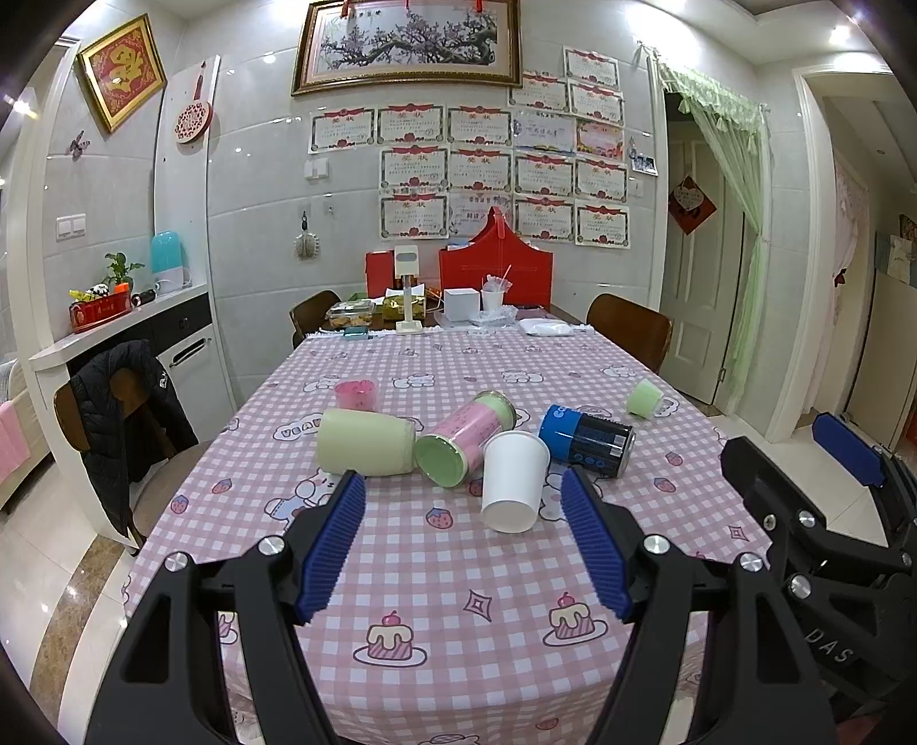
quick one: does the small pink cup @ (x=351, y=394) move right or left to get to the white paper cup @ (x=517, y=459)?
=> right
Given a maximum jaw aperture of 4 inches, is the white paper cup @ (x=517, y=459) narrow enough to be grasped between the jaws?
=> yes
